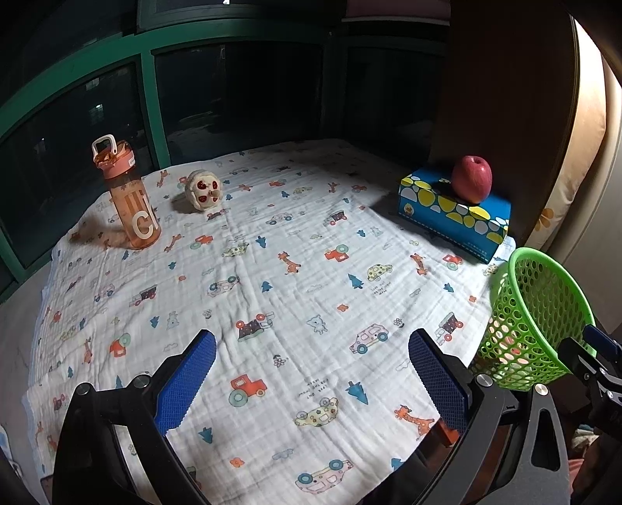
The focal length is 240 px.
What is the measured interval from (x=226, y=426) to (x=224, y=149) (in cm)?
70.3

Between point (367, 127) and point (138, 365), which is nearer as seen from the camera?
point (138, 365)

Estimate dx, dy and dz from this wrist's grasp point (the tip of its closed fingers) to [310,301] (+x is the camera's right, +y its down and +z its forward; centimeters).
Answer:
(0.0, 1.5, 19.0)

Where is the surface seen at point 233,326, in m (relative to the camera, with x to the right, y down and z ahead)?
(-0.099, 0.079, 0.288)

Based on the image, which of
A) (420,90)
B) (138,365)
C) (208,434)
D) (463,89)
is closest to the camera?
(208,434)

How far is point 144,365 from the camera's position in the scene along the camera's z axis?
0.236 metres

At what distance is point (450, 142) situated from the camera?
17.07 inches

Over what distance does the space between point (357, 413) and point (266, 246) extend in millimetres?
292

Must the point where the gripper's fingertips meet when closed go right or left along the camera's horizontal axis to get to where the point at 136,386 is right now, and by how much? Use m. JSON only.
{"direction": "left", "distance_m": 0.061}

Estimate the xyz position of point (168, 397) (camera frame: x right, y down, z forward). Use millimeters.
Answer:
(-49, 46, 62)

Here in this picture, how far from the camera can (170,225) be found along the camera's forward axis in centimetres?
44.9

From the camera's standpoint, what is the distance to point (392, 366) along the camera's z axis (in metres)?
0.247

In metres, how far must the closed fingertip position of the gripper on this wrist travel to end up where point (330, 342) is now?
0.159

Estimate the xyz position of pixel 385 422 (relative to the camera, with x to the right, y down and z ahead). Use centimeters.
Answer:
(7.7, 16.4, 20.0)

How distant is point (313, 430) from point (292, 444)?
2.6cm

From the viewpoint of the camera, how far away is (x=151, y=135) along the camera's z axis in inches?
17.74

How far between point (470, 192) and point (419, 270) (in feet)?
0.552

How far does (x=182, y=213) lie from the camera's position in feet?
1.578

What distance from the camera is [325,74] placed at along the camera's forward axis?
2.151 ft

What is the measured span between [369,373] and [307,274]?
171 millimetres

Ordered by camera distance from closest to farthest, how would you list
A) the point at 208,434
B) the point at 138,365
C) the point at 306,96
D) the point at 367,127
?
1. the point at 208,434
2. the point at 138,365
3. the point at 306,96
4. the point at 367,127

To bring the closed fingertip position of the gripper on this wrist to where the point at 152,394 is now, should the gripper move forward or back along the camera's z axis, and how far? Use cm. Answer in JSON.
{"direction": "back", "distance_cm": 7.1}

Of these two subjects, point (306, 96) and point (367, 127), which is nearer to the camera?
point (306, 96)

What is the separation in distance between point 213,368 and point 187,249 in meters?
0.236

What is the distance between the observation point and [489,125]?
335 millimetres

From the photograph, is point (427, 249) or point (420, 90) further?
point (420, 90)

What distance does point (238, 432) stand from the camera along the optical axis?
19.4cm
